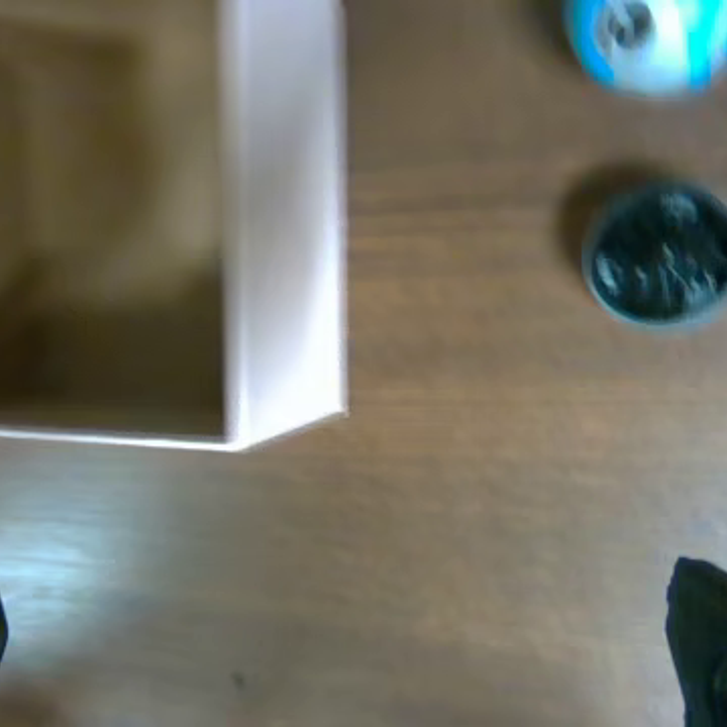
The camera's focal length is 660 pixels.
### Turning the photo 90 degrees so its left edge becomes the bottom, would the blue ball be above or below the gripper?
Above.

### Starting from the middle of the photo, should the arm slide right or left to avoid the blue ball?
Left.

